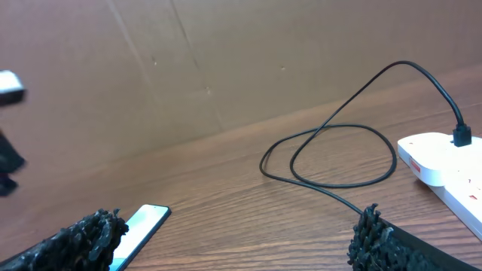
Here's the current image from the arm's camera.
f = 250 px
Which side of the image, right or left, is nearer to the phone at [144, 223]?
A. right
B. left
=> B.
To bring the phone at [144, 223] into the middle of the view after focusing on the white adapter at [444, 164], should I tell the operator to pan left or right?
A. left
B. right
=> A.
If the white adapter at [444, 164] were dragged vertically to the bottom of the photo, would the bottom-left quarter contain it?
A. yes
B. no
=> B.
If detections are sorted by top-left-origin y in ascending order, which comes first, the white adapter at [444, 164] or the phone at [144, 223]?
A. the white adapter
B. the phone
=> A.
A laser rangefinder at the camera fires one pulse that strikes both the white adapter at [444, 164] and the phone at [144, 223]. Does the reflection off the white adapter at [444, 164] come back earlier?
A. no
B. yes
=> B.
